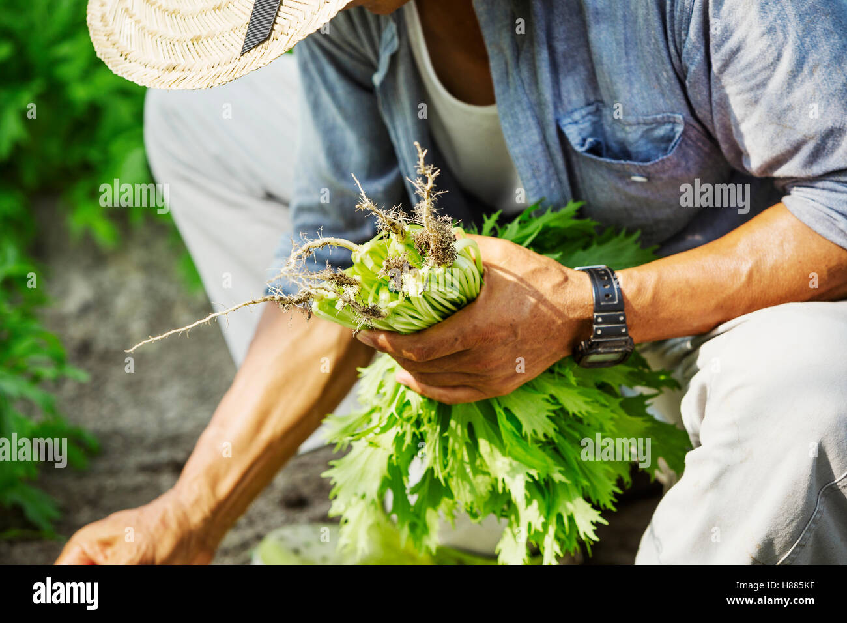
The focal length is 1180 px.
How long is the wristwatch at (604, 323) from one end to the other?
around 0.069 m
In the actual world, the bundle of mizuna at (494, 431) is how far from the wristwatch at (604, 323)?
around 0.114 m
